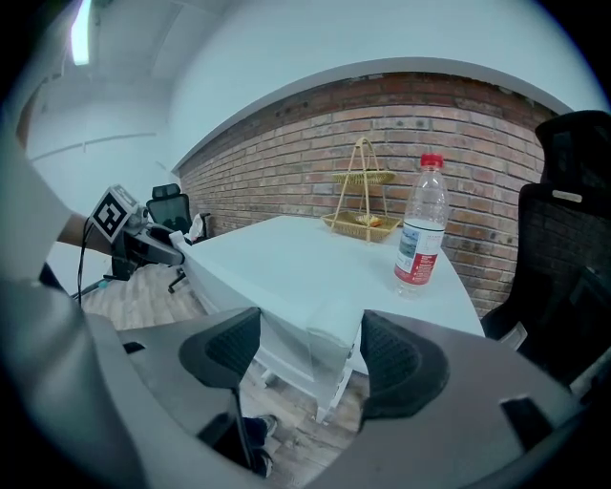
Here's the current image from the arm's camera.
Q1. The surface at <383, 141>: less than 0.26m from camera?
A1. Nope

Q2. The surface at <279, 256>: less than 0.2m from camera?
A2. Nope

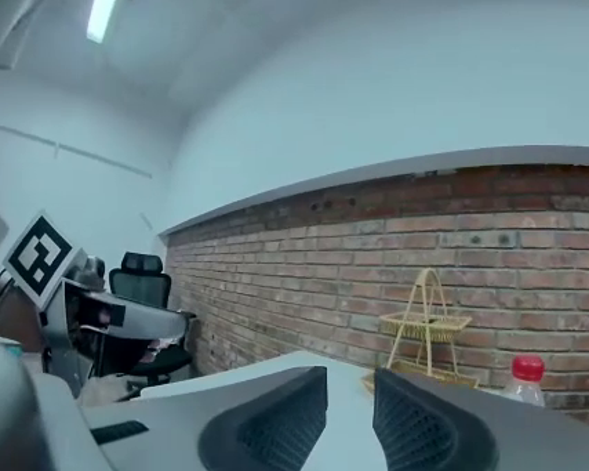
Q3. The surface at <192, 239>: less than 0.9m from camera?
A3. Nope

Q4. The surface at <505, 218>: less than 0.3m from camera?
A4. Nope

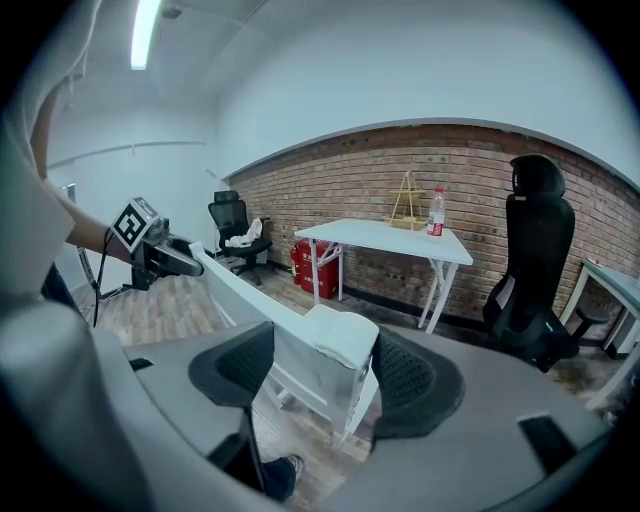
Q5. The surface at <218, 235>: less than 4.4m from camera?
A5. Yep

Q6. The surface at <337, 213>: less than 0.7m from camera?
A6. Nope

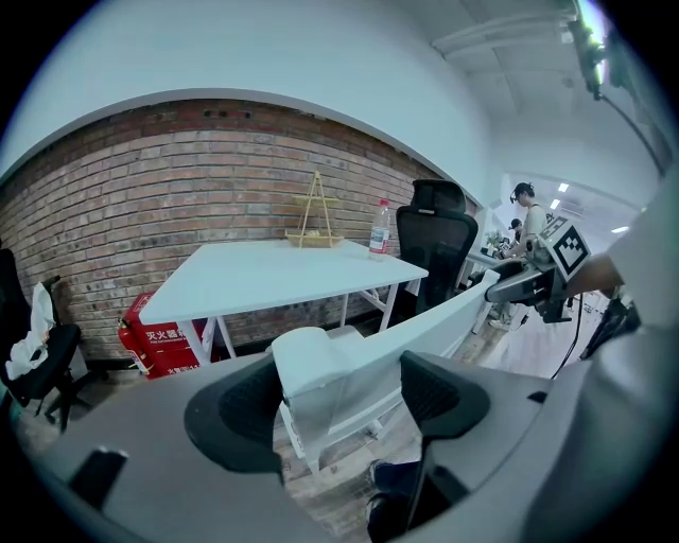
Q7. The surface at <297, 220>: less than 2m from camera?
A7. Yep

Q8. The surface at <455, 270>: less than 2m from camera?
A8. Yep

